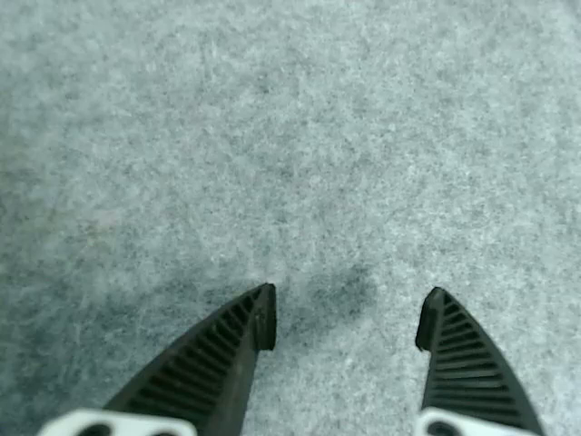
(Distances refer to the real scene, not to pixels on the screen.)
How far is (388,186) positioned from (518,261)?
58mm

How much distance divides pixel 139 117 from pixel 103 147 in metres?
0.016

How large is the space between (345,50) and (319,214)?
0.235 feet

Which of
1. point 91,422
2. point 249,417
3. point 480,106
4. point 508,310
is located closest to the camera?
point 91,422

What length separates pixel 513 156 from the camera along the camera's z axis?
0.170 meters

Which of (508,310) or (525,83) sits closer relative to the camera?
(508,310)

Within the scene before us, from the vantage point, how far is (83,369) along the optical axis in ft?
0.407

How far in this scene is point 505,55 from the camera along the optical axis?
18.4cm

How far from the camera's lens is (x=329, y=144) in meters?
0.156

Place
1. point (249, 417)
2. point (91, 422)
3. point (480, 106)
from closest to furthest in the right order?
point (91, 422)
point (249, 417)
point (480, 106)

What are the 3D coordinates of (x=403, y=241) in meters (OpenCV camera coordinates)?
(0.038, 0.008, 0.152)

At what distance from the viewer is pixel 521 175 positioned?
0.553 ft

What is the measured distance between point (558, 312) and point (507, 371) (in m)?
0.088

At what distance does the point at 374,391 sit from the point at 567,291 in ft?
0.286

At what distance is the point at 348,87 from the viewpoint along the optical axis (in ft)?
0.539

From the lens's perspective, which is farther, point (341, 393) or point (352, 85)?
point (352, 85)

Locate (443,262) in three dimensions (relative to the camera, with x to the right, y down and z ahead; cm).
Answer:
(5.3, 1.6, 15.3)

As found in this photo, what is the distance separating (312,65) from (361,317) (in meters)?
0.099

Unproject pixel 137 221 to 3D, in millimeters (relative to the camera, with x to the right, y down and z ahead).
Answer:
(-55, 1, 137)

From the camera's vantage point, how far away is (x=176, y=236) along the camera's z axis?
0.453 feet

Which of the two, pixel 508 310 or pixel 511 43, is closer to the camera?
pixel 508 310

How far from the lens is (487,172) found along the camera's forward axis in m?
0.166

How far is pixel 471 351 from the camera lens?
0.308 feet
